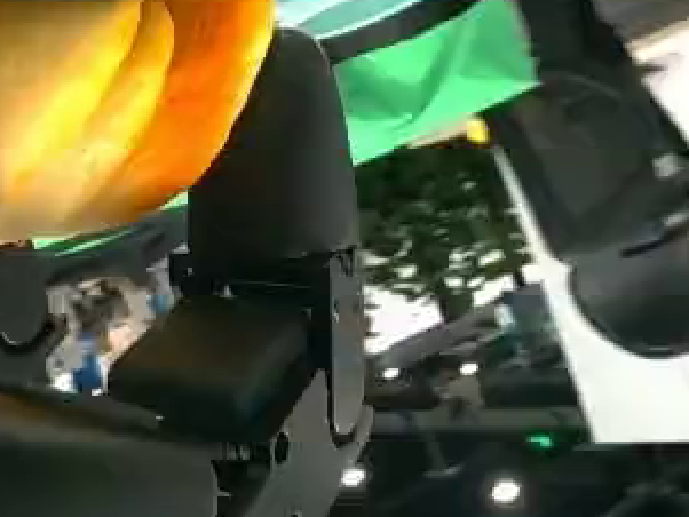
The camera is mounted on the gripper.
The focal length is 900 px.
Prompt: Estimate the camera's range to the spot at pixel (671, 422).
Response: 104.7 in

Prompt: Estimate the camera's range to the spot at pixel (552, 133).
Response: 59.1 in

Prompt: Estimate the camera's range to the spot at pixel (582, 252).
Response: 57.6 in

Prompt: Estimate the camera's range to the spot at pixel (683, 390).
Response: 101.8 in

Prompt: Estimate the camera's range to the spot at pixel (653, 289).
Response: 59.4 in

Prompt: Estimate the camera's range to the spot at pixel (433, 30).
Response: 43.4 in

